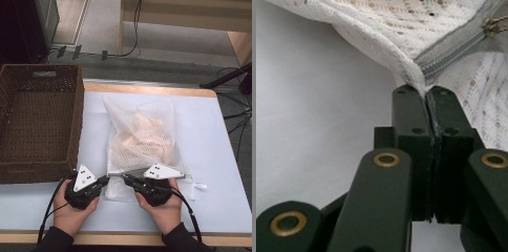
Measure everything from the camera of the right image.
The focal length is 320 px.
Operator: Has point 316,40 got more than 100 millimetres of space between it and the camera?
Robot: Yep
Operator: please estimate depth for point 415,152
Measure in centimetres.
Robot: 8.1 centimetres, roughly.
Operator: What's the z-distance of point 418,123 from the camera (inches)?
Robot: 3.4 inches, roughly.
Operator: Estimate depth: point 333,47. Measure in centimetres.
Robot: I'd say 16.6 centimetres.
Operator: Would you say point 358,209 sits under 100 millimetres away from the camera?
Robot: Yep
